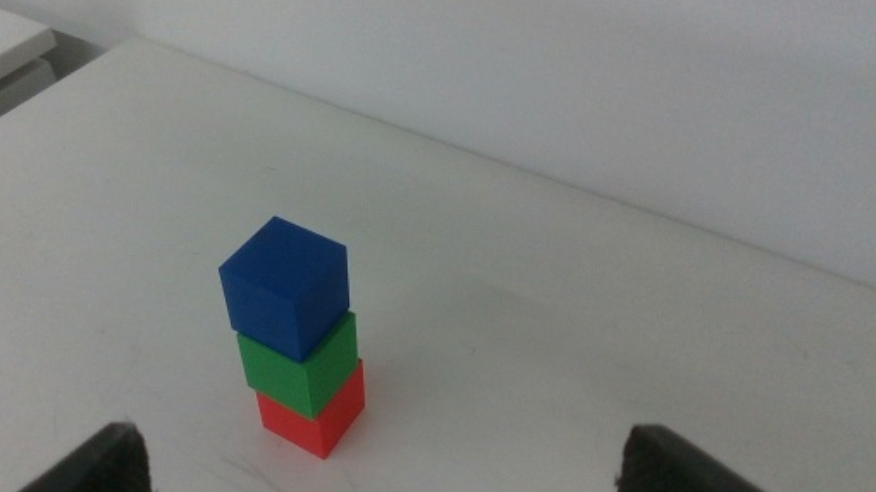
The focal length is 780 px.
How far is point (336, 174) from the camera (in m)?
0.706
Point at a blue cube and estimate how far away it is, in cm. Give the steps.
Position in the image: (284, 274)
Edge pixels: (230, 258), (341, 314)
Size in pixels = √((341 − 230)² + (314 − 258)²) = 124 px
Physical size ≈ 7.0 cm
Depth = focal length × physical size ÷ size in pixels = 780 × 7.0 ÷ 124 = 44.0 cm
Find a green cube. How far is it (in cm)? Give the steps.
Position in the image: (303, 382)
Edge pixels: (248, 382), (357, 360)
Size in pixels = √((357 − 248)² + (382 − 360)²) = 111 px
Physical size ≈ 6.8 cm
Depth = focal length × physical size ÷ size in pixels = 780 × 6.8 ÷ 111 = 47.8 cm
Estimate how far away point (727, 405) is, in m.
0.527
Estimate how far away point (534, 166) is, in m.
0.692
